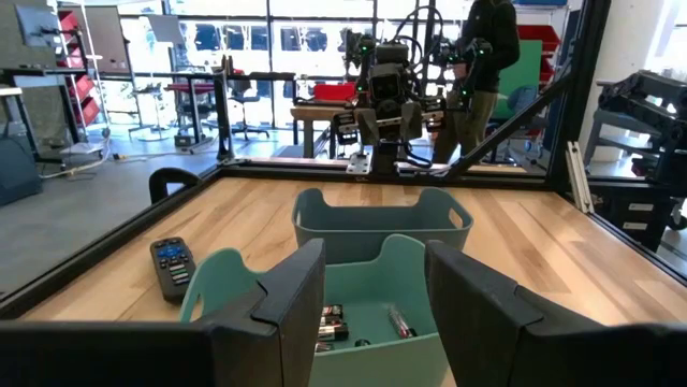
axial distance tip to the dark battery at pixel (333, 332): 0.172 m.
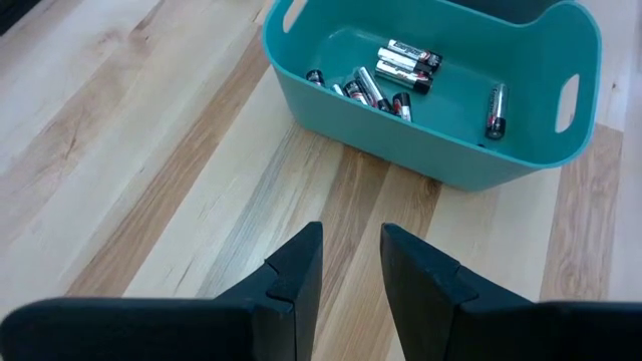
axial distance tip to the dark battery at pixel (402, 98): 0.174 m.
